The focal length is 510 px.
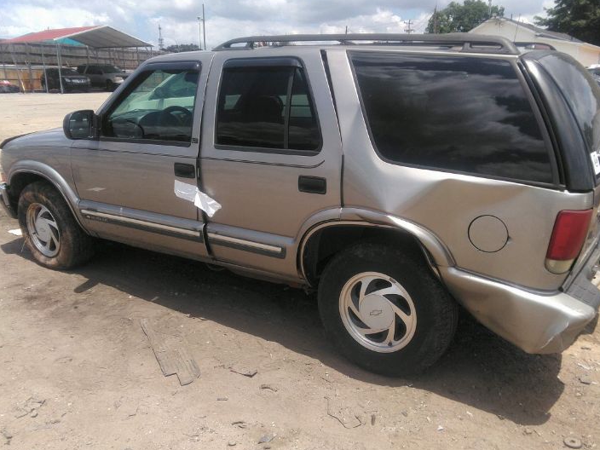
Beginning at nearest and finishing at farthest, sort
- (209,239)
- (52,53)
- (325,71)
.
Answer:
(325,71), (209,239), (52,53)

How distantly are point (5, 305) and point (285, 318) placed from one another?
7.16 feet

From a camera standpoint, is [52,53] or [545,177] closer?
[545,177]

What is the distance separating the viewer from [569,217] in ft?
7.59

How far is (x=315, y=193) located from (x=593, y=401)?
195 cm

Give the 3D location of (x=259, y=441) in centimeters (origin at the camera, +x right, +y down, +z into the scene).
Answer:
(-20, 109, 260)

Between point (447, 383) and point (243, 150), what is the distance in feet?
6.17

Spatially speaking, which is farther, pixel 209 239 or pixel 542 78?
pixel 209 239

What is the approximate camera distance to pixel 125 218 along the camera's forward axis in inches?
155

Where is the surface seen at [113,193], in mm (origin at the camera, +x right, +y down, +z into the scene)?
(-1415, -244, 3962)

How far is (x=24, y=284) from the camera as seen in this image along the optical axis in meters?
4.43

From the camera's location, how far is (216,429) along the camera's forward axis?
8.79 ft

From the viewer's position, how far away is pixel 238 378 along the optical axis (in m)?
3.11

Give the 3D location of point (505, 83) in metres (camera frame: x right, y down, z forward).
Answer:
(0.99, -0.68, 2.44)

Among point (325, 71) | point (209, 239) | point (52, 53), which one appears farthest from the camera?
point (52, 53)

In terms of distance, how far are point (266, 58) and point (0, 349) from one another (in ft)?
8.45

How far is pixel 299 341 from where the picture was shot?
138 inches

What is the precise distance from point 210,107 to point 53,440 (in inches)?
83.1

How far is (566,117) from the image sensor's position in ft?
7.73

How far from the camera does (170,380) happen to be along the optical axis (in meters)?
3.10

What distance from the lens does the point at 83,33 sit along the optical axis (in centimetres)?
2925

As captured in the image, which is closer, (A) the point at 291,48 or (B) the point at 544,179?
(B) the point at 544,179

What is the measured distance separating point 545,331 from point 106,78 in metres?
31.5
